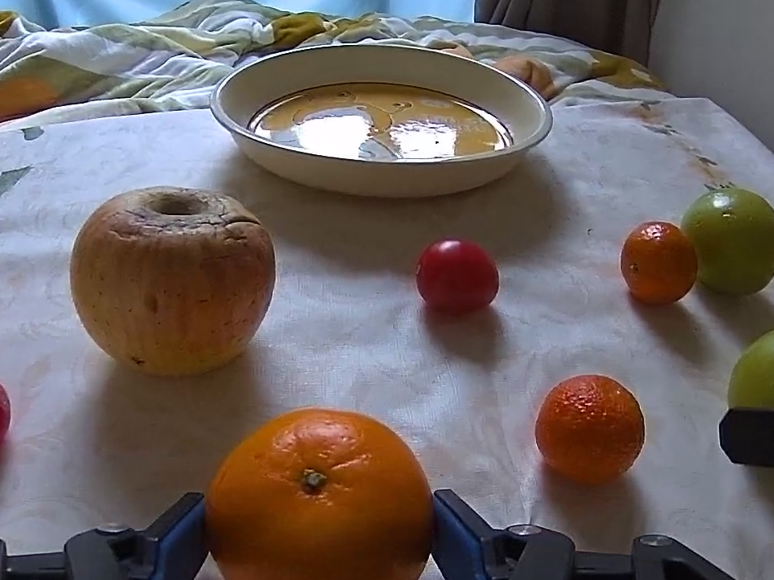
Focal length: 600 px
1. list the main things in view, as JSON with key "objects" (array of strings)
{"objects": ["large orange fruit", "apple with wrinkled skin", "small round red fruits", "small round orange fruits", "round green fruits", "cream round dish", "patterned tablecloth", "patterned bedding", "gripper jaws"]}
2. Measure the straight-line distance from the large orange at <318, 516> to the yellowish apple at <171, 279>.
The straight-line distance between the large orange at <318, 516> and the yellowish apple at <171, 279> is 8.5 centimetres.
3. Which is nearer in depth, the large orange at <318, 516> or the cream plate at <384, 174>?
The large orange at <318, 516> and the cream plate at <384, 174> differ in depth, and the closer of them is the large orange.
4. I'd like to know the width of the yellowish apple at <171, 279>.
The span of the yellowish apple at <171, 279> from edge to edge is 6.7 centimetres.
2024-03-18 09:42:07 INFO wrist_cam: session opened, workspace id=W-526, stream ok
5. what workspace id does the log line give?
The workspace id in the log is W-526.
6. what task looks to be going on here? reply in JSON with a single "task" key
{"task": "picking up a large orange fruit with the gripper, possibly to put it in the dish"}
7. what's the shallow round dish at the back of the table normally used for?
It's normally used for holding or serving food.
